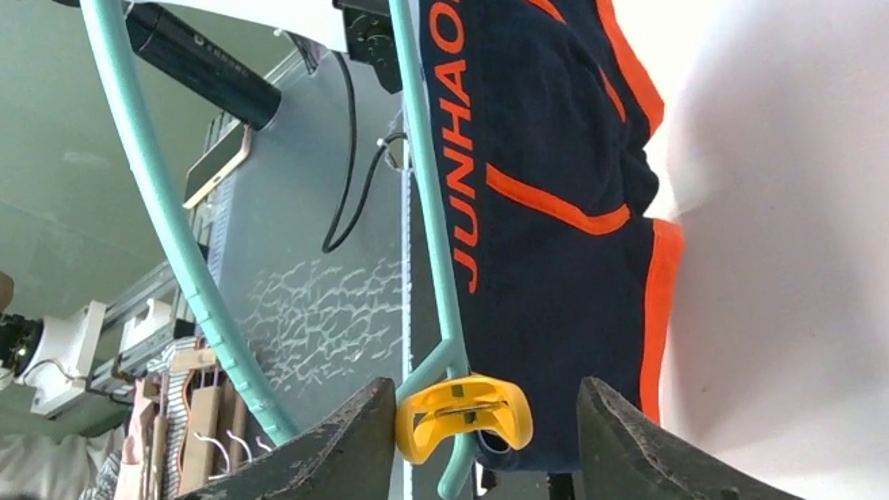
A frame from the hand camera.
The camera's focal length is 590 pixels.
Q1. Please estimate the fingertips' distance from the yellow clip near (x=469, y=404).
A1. 18 millimetres

